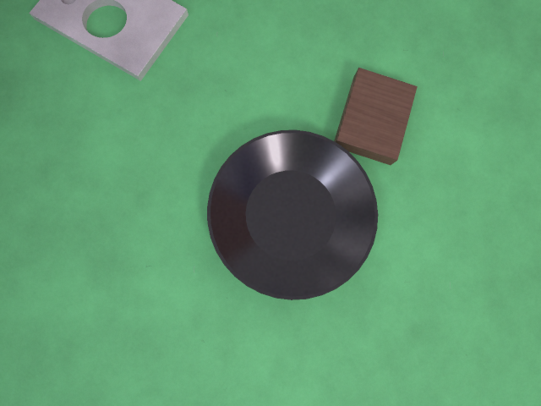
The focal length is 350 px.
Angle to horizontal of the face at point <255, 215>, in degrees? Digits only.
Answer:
0
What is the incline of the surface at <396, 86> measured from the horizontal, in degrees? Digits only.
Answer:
0
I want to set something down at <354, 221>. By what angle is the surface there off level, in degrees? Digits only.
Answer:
35
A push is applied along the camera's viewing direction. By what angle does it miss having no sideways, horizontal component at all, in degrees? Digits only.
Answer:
10
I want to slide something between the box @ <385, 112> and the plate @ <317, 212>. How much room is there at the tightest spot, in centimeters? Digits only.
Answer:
0.6
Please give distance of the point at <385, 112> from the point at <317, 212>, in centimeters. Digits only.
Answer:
11.8
